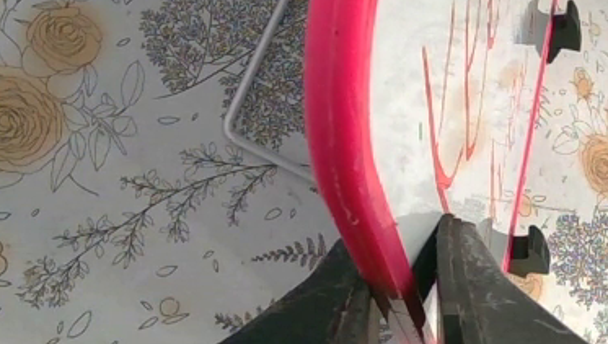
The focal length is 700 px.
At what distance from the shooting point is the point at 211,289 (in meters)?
0.30

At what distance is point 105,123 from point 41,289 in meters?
0.07

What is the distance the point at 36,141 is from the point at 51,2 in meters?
0.06

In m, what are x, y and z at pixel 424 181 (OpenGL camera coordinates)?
(0.022, -0.002, -0.125)

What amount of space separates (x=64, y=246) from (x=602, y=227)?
29.4 cm

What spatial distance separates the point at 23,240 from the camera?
0.897 ft

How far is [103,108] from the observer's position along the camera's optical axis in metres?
0.30

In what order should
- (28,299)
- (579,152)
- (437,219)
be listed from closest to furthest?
(437,219)
(28,299)
(579,152)

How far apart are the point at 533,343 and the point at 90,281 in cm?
22.7

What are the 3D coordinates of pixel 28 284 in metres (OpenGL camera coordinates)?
(-0.096, -0.040, -0.271)

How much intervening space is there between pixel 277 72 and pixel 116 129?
7.9cm

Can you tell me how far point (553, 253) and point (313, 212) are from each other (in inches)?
5.84

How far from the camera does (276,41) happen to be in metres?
0.34

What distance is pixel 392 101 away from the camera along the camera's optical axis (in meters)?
0.11

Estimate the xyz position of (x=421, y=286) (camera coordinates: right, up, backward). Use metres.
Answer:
(0.020, -0.020, -0.120)

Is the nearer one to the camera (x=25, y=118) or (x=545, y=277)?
(x=25, y=118)

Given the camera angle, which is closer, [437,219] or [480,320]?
[480,320]

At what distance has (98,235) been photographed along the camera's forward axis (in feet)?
0.93

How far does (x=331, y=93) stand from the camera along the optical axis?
0.261 ft

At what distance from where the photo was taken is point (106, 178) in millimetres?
291

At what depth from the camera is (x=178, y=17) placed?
1.048 feet

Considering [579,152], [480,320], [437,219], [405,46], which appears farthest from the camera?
[579,152]

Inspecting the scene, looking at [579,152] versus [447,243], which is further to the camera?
[579,152]
